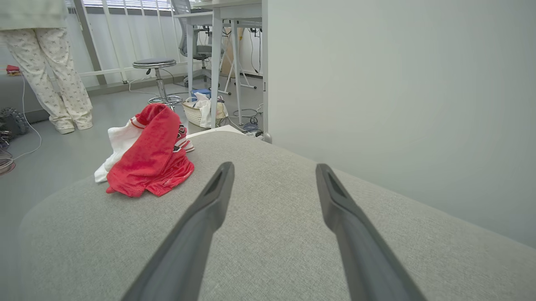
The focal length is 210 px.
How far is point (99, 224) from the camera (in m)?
0.318
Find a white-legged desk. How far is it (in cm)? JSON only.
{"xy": [215, 62], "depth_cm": 117.8}
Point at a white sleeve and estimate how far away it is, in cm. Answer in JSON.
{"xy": [119, 144], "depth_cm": 42.2}
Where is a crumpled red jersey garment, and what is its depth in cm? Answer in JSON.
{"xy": [147, 167], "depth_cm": 37.1}
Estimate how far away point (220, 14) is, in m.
1.085
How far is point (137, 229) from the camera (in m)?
0.307
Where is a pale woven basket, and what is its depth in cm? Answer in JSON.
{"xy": [195, 117], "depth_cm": 155.7}
